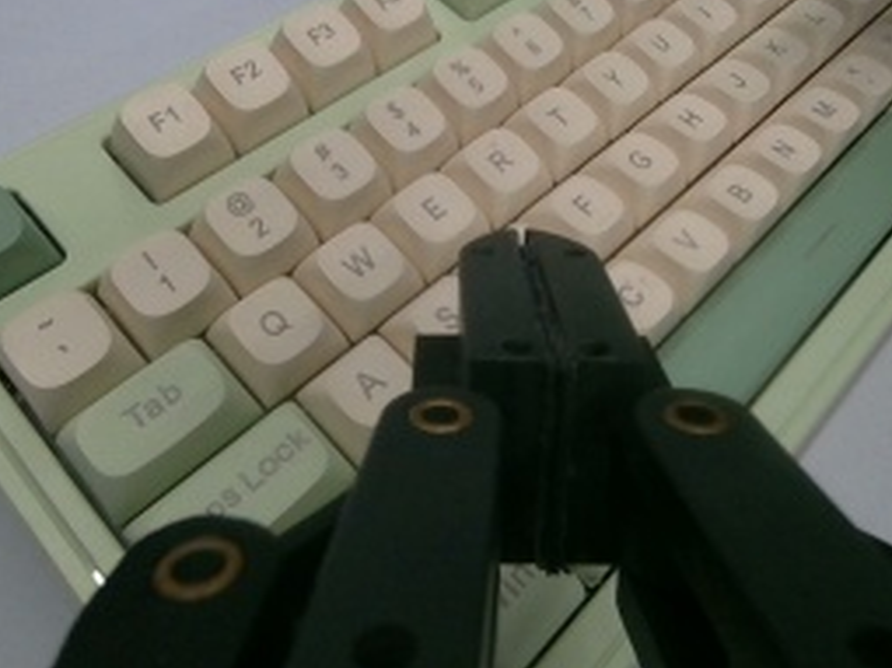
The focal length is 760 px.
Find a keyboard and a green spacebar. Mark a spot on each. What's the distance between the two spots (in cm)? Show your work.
Keyboard: at (683, 78), depth ≈ 18.1 cm
Green spacebar: at (722, 354), depth ≈ 13.8 cm
Difference across the image ≈ 6.1 cm
Depth difference = 18.1 - 13.8 = 4.3 cm
Distance = √(difference across the image² + depth difference²) = √(6.1² + 4.3²) = 7.5 cm
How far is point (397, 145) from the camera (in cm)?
15.1
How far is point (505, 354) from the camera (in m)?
0.075
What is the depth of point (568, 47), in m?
0.178
